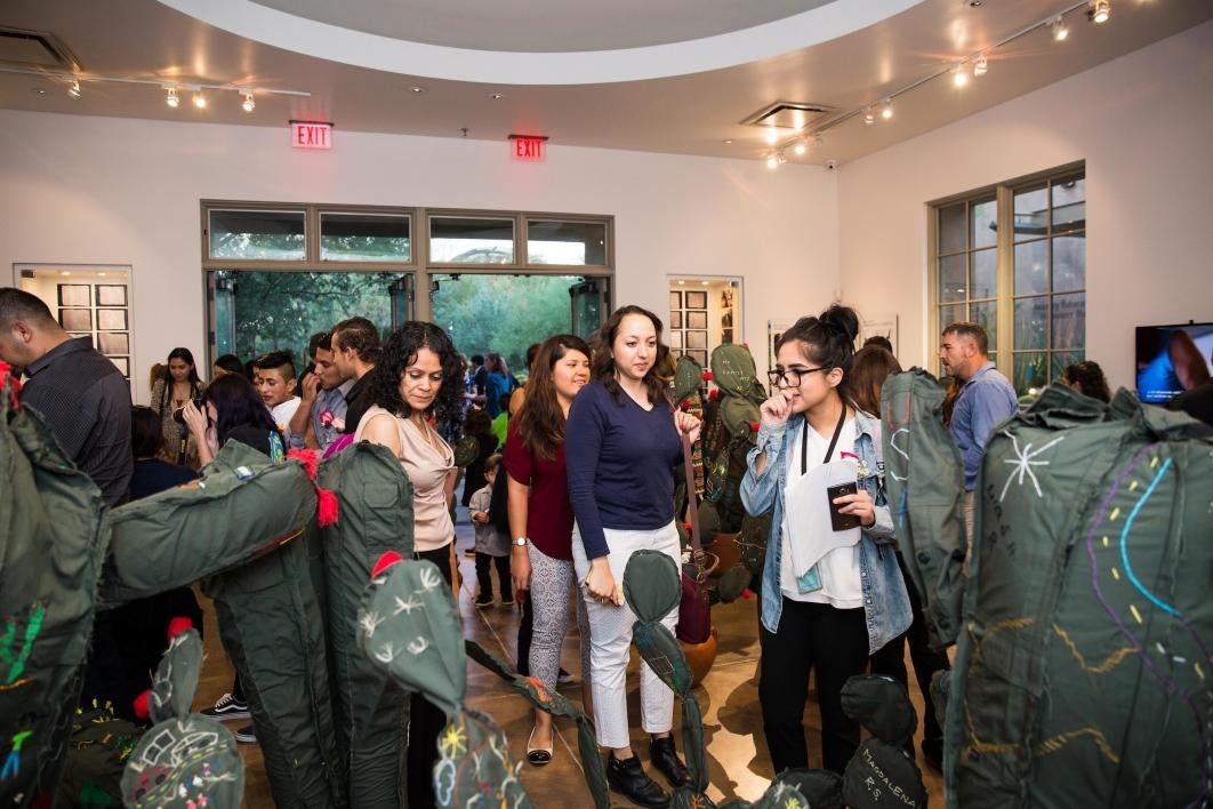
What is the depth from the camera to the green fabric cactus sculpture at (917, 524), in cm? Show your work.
Edge pixels: (905, 371), (951, 645)
Physical size across the line of sight ≈ 29.6 cm
Size in pixels = sqrt((951 - 905)^2 + (645 - 371)^2) = 278 px
Focal length ≈ 780 px
Depth = focal length * physical size / size in pixels = 780 * 29.6 / 278 = 83.1 cm
